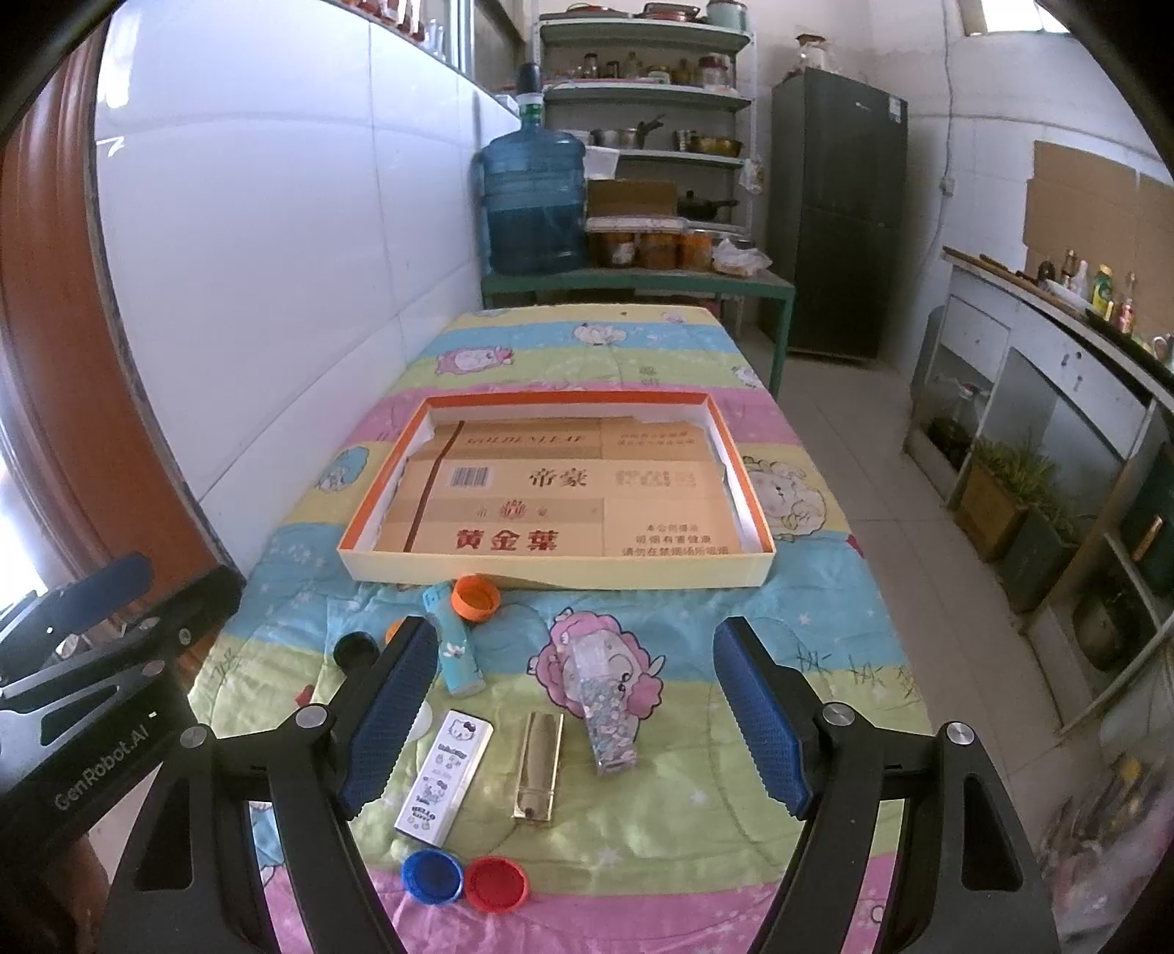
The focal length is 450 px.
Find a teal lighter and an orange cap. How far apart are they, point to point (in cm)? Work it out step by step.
Teal lighter: pixel (453, 646), depth ≈ 25.5 cm
Orange cap: pixel (475, 599), depth ≈ 27.7 cm
Offset across the image ≈ 2.7 cm
Depth offset = 27.7 - 25.5 = 2.2 cm
Total distance = √(offset across the image² + depth offset²) = √(2.7² + 2.2²) = 3.5 cm
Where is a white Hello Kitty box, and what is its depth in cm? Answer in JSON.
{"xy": [445, 782], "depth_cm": 19.1}
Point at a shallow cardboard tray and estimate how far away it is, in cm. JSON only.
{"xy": [558, 569], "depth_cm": 28.5}
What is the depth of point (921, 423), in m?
1.258
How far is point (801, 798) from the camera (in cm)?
5.7
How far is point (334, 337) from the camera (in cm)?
44.4
